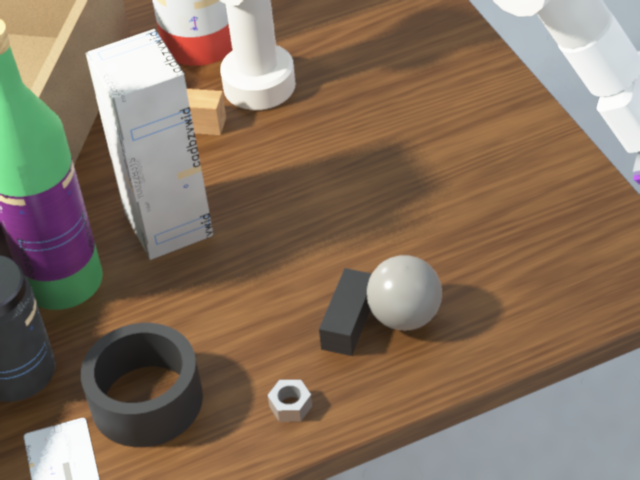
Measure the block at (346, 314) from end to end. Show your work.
True size ≈ 7.9 cm
Edges: (332, 351), (363, 272)
Apparent size = sqrt((363 - 332)^2 + (351 - 272)^2) = 85 px
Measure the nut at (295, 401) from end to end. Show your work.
True size ≈ 3.6 cm
Edges: (269, 401), (311, 401)
Apparent size = 311 - 269 = 42 px
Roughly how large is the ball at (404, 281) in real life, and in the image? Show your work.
True size ≈ 6.5 cm
Edges: (404, 255), (404, 329)
Apparent size = 329 - 255 = 74 px
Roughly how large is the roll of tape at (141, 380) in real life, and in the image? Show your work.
True size ≈ 10.9 cm
Edges: (127, 325), (157, 444)
Apparent size = sqrt((157 - 127)^2 + (444 - 325)^2) = 123 px
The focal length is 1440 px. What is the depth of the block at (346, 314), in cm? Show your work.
Distance = focal length * true size / apparent size = 1440 * 7.9 / 85 = 133.8 cm
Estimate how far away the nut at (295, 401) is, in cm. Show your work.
Distance = focal length * true size / apparent size = 1440 * 3.6 / 42 = 123.4 cm
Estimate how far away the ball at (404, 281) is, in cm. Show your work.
Distance = focal length * true size / apparent size = 1440 * 6.5 / 74 = 126.5 cm
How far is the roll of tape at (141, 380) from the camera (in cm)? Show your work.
Distance = focal length * true size / apparent size = 1440 * 10.9 / 123 = 127.6 cm
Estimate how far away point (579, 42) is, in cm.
105.9
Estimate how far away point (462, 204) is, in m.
1.397
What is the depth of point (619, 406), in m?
2.211
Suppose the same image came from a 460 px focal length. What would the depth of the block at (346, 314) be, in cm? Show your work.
Distance = focal length * true size / apparent size = 460 * 7.9 / 85 = 42.8 cm
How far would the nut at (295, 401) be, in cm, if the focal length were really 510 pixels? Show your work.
Distance = focal length * true size / apparent size = 510 * 3.6 / 42 = 43.7 cm
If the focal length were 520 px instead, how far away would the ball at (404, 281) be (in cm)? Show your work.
Distance = focal length * true size / apparent size = 520 * 6.5 / 74 = 45.7 cm
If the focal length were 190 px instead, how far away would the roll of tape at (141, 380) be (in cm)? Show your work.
Distance = focal length * true size / apparent size = 190 * 10.9 / 123 = 16.8 cm
